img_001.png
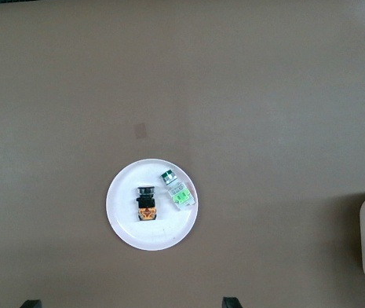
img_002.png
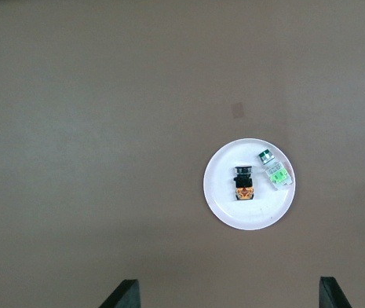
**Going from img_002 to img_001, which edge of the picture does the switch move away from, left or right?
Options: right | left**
right

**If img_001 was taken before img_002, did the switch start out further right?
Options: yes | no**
no

